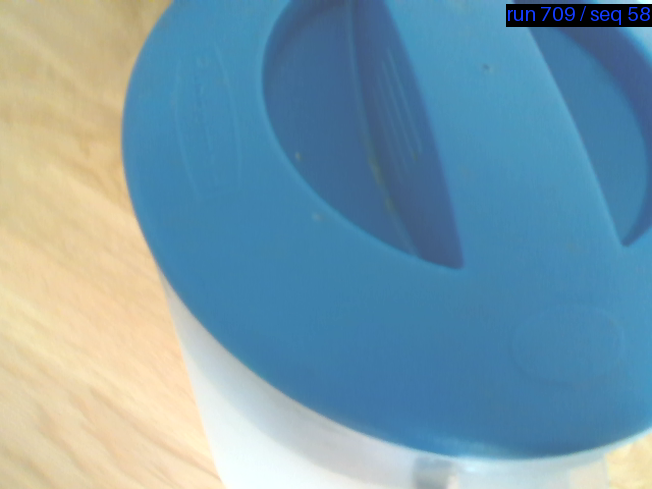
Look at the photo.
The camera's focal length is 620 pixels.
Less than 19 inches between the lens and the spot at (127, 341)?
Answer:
Yes.
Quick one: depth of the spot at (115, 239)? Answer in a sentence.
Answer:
It's roughly 13.1 inches from the lens.
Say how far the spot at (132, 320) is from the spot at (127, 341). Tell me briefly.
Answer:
Straight line: 0.5 inches.
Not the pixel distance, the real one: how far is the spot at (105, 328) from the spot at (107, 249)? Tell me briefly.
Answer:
Around 1.7 inches.
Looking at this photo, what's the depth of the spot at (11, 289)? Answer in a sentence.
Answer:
Its depth is about 12.7 inches.
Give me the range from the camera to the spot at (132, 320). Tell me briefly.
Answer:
Depth: 13.1 inches.
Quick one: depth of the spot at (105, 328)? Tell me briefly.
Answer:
Roughly 13.0 inches.
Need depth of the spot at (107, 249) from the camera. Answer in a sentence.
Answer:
It's roughly 13.0 inches from the lens.
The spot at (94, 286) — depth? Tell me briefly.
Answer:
About 13.0 inches.
